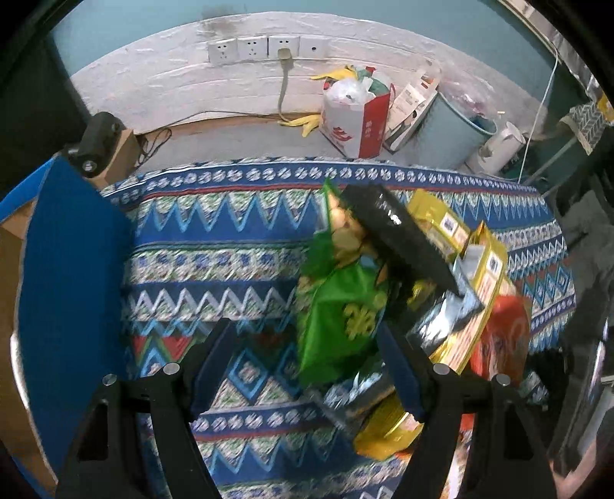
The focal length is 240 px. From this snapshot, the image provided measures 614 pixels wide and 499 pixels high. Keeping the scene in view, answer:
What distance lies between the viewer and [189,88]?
524 mm

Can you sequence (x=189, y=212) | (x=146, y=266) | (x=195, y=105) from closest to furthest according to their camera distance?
(x=146, y=266) → (x=189, y=212) → (x=195, y=105)

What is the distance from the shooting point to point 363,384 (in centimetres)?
14.1

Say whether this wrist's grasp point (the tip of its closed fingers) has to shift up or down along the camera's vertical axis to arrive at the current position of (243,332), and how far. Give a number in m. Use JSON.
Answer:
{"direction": "down", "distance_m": 0.020}

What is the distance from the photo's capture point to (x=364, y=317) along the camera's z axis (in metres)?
0.135

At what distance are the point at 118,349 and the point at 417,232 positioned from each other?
0.231 meters

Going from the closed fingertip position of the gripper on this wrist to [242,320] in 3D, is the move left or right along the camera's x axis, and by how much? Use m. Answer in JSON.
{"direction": "left", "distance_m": 0.047}

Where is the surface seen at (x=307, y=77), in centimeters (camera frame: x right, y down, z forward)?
(0.7, -55.1, 56.2)

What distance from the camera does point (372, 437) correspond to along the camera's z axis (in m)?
0.135

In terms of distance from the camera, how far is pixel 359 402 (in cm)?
14.1

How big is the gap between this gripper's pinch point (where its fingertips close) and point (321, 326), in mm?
11

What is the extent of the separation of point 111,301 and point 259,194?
157 mm

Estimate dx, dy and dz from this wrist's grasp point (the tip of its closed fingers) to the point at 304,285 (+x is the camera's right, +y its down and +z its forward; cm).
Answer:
(0.0, -1.7, 2.8)

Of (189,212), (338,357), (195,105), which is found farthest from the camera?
(195,105)

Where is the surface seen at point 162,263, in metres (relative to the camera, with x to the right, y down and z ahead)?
(-0.113, 0.004, 0.162)

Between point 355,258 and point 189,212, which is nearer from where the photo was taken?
point 355,258

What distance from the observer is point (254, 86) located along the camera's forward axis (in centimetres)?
57.4

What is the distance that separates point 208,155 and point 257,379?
2.334 ft

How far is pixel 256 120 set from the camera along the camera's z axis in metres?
0.706

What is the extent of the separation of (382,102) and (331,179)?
449mm

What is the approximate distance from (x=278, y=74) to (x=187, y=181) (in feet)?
1.972

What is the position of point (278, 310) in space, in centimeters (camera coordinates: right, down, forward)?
(-2.1, 4.0, 17.7)

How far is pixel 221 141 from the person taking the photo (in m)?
0.679

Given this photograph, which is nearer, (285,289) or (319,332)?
(319,332)

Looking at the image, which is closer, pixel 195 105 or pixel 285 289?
pixel 285 289

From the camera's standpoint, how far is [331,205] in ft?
0.467

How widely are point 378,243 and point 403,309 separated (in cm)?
5.7
